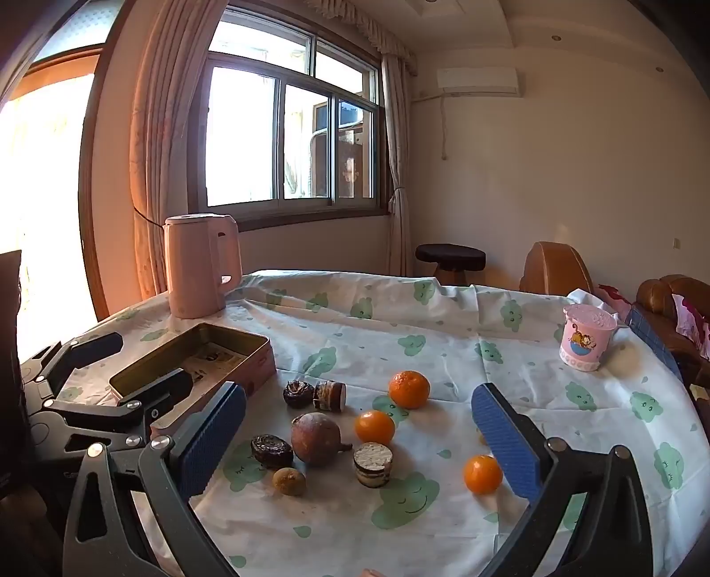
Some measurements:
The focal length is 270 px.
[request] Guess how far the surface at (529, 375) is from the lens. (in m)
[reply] 0.3 m
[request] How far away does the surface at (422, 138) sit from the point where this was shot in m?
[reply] 2.3 m
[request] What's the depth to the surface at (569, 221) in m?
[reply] 1.7 m
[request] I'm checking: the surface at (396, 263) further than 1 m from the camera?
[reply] Yes
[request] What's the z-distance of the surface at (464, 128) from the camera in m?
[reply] 2.0 m
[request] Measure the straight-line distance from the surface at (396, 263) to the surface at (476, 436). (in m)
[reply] 2.3 m
